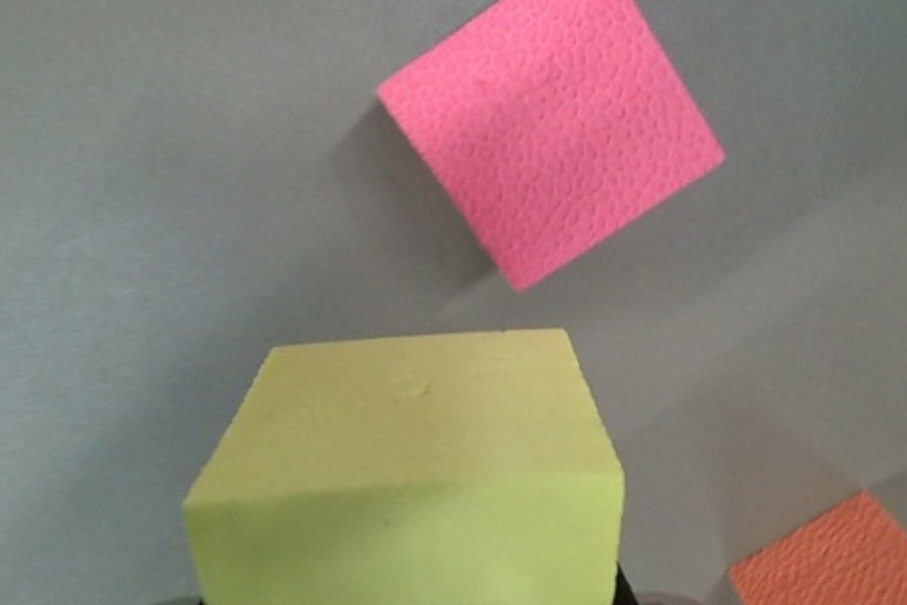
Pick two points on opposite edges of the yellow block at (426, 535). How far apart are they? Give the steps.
Real size ≈ 6.0 cm
Edge pixels: (189, 535), (618, 535)
Apparent size = 618 - 189 = 429 px
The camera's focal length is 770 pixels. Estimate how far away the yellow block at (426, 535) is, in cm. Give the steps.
Distance from the camera = focal length × real size / apparent size = 770 × 6.0 / 429 = 10.8 cm
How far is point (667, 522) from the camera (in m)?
0.283
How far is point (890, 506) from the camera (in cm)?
28.6
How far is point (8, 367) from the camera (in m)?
0.253
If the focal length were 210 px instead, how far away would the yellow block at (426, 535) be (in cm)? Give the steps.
Distance from the camera = focal length × real size / apparent size = 210 × 6.0 / 429 = 2.9 cm
